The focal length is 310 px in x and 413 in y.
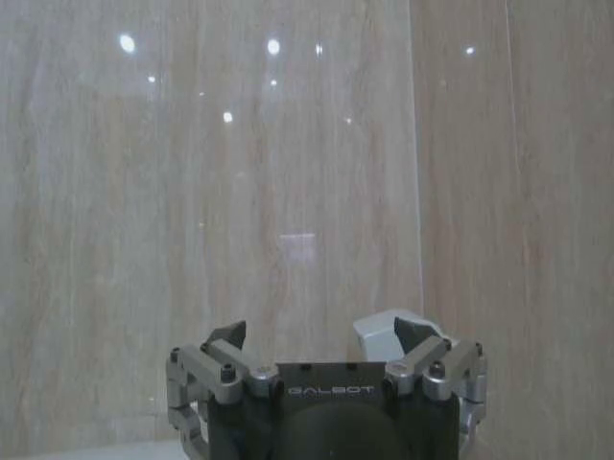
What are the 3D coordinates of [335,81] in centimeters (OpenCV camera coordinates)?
(3.4, -17.0, 45.3)

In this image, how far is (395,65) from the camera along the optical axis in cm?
46.3

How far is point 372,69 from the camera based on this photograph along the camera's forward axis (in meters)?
0.46

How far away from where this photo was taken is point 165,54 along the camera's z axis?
1.448ft

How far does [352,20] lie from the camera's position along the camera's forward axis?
471 mm

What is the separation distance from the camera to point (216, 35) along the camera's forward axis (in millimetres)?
450

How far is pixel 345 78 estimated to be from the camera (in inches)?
17.91

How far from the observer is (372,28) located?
0.47 m

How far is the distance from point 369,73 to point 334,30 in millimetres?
73

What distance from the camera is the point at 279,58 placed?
1.483ft

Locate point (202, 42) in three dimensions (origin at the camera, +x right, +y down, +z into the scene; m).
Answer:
(-0.157, -0.211, 0.447)

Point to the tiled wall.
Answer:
(240, 192)
